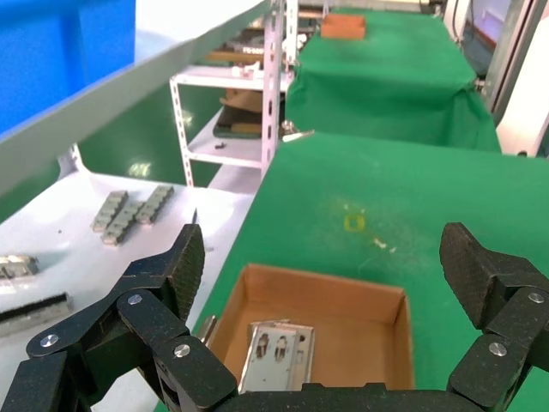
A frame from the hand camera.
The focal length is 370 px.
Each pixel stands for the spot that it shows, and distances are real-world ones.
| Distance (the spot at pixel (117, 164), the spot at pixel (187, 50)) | 202.9 cm. |
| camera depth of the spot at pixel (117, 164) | 216.3 cm. |
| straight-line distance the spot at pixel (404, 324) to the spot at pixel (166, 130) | 237.1 cm. |
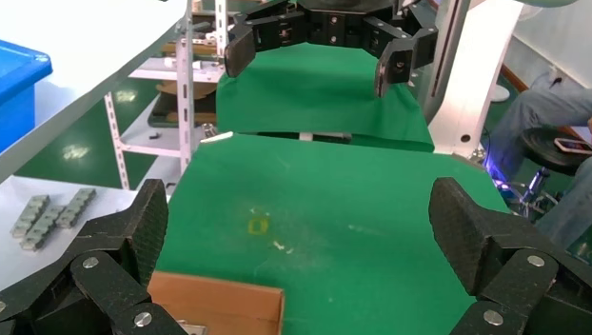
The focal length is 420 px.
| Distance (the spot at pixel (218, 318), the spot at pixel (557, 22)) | 351.2 cm. |
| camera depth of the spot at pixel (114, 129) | 168.9 cm. |
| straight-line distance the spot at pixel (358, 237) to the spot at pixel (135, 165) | 173.9 cm. |
